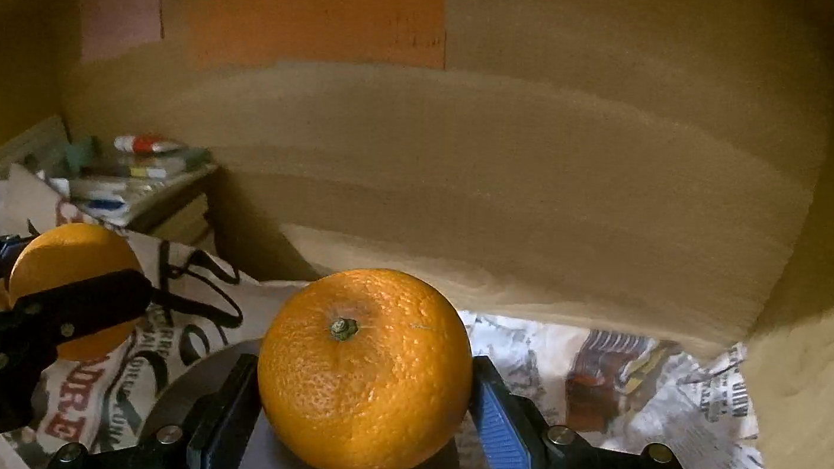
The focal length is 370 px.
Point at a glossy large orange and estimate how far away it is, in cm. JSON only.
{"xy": [364, 367], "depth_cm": 8.6}
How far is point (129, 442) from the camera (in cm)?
19.9
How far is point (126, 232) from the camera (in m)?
0.21
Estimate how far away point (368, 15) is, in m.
0.19
